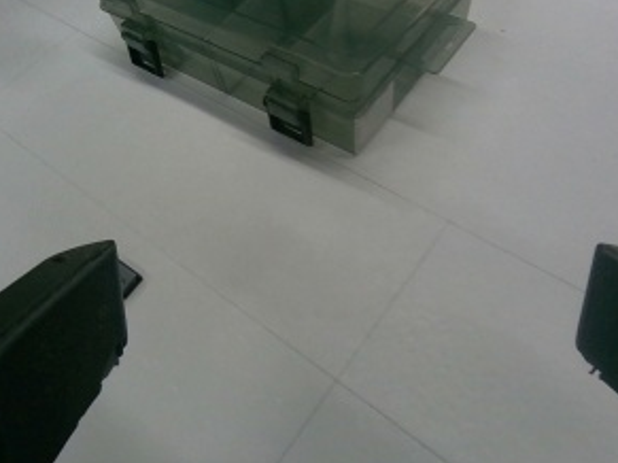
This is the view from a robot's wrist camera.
How much farther away does the spot at pixel (311, 20) sit than the spot at pixel (28, 461)?

0.217 m

Distance of the spot at pixel (593, 62) from the lens?

0.262 m

need distance the spot at pixel (28, 461) to the spot at pixel (185, 56)

0.256 m

